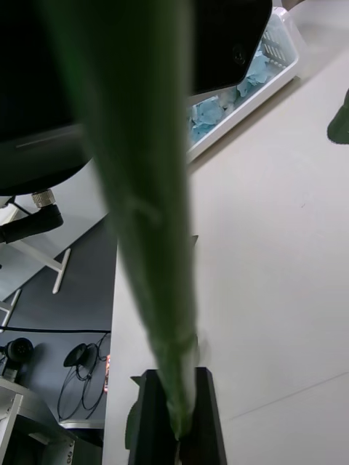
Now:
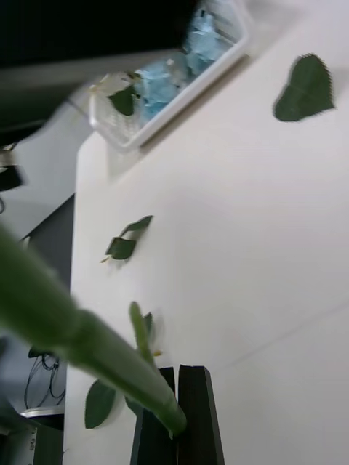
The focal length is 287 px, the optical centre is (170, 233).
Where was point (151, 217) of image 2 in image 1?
[197, 237]
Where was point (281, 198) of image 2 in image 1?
[337, 224]
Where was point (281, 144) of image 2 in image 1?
[336, 167]
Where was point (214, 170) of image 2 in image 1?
[263, 192]
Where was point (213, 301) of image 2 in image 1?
[263, 328]
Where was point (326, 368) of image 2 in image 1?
out of view
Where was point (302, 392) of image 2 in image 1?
out of view
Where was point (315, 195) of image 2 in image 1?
out of view
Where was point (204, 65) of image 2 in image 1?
[252, 88]
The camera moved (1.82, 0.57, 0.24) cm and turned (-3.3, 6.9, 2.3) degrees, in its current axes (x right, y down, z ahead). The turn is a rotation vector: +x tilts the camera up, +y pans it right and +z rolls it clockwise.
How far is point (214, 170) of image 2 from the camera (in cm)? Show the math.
In image 1: (263, 192)
Lens distortion: small
Corrected for the turn = (263, 192) rotated by (3.3, -6.9, -2.3) degrees = (225, 174)
Parallax in x = 225 - 214 = 11 px
Pixels from centre = 225 - 170 = 55 px
Depth = (focal length * move right - pixels from centre * move ahead) / parallax = (287 * 1.82 - 55 * 0.24) / 11 = (522.34 - 13.2) / 11 = 509.14 / 11 = 46.3 cm
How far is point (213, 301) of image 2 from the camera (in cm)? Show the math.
In image 1: (263, 328)
Lens distortion: small
Corrected for the turn = (263, 328) rotated by (3.3, -6.9, -2.3) degrees = (228, 304)
Parallax in x = 228 - 213 = 15 px
Pixels from centre = 228 - 170 = 58 px
Depth = (focal length * move right - pixels from centre * move ahead) / parallax = (287 * 1.82 - 58 * 0.24) / 15 = (522.34 - 13.92) / 15 = 508.42 / 15 = 33.9 cm
